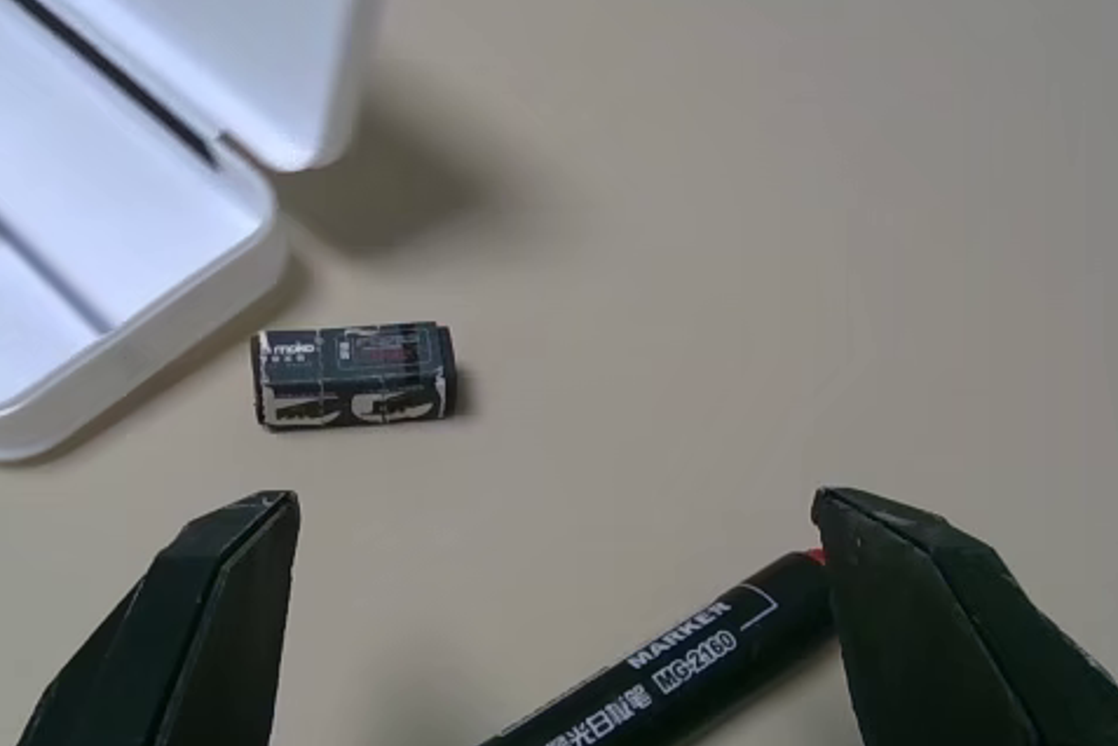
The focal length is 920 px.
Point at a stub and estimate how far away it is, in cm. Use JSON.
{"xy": [338, 376], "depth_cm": 19.0}
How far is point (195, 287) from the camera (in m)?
0.200
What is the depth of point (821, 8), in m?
0.304
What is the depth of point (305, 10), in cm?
17.7
